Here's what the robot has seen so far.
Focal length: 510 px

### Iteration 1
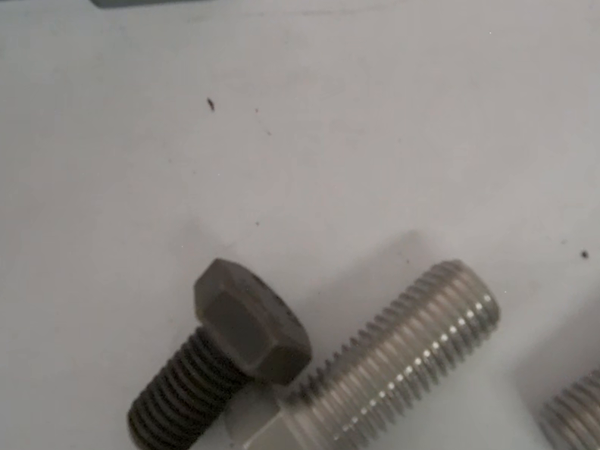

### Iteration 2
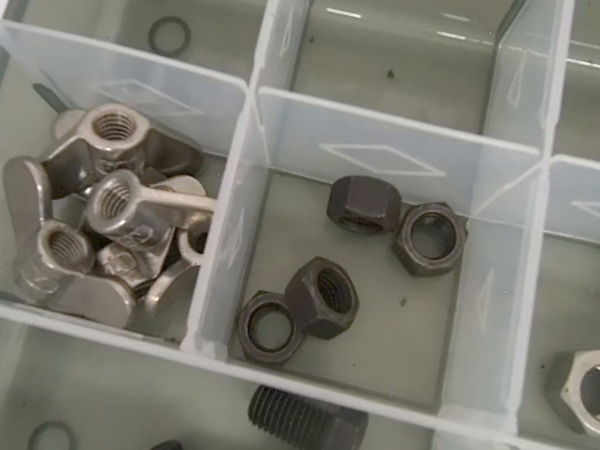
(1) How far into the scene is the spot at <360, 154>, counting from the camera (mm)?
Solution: 149
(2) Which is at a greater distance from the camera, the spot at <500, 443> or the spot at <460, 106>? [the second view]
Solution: spot at <460, 106>
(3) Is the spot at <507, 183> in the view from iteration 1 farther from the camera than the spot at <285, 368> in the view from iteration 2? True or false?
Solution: False.
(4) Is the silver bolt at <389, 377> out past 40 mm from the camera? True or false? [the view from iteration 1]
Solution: True.
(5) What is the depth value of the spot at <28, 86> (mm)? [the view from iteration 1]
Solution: 114
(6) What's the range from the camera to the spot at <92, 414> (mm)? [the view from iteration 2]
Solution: 163
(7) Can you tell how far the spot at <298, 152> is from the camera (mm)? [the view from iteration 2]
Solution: 159
